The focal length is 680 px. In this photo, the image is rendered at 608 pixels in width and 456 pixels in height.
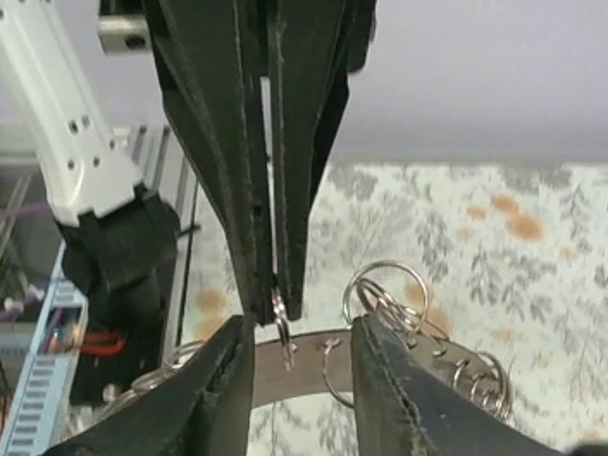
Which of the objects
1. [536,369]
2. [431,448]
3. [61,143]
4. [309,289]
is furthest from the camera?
[309,289]

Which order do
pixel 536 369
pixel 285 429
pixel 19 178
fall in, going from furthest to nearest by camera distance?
pixel 19 178
pixel 536 369
pixel 285 429

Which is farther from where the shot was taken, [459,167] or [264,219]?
[459,167]

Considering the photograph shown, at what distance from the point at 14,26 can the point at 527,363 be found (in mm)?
491

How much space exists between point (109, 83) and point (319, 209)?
0.993 feet

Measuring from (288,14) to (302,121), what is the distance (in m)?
0.022

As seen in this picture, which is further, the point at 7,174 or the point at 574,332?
the point at 7,174

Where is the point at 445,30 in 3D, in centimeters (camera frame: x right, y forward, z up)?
(16.1, 77.0, 22.5)

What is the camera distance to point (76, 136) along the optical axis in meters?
0.484

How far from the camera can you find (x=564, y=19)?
2.508 ft

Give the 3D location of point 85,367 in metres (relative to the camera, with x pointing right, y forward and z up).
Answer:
(-0.188, 0.577, -0.120)

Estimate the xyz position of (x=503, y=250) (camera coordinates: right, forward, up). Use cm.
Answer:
(21.0, 70.6, -2.4)

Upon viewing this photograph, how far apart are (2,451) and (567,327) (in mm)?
504

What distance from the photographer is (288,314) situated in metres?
0.161

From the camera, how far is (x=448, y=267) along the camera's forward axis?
687mm

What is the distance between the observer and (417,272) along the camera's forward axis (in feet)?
2.229

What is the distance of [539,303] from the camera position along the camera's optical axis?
2.146 ft

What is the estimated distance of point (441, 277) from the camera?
2.212ft

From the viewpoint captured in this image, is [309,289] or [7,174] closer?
[309,289]

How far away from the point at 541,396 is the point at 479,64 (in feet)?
1.337

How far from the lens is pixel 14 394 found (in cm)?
56.4

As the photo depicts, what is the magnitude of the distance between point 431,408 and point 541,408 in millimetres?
526

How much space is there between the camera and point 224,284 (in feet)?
2.169
